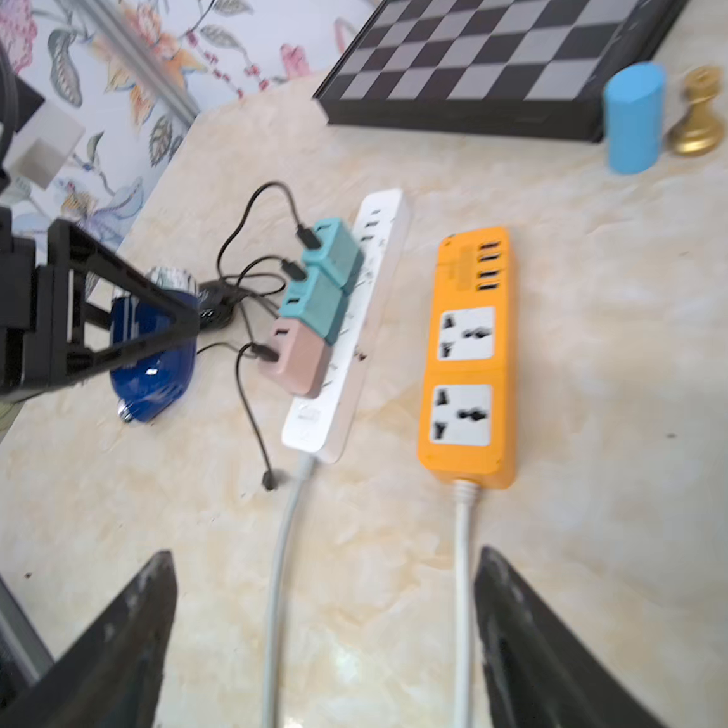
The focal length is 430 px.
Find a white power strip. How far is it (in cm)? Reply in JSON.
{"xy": [320, 418], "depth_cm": 30.7}
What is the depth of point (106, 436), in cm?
48.3
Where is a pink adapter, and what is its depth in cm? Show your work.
Location: (298, 370)
Edge pixels: (284, 389), (307, 326)
Apparent size = √((307 - 284)² + (389 - 326)²) = 67 px
Actual size ≈ 4.4 cm
Depth = focal length × actual size / apparent size = 430 × 4.4 / 67 = 28.2 cm
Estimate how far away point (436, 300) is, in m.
0.29
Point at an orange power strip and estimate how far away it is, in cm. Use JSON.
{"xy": [467, 415], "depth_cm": 24.7}
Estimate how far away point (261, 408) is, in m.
0.38
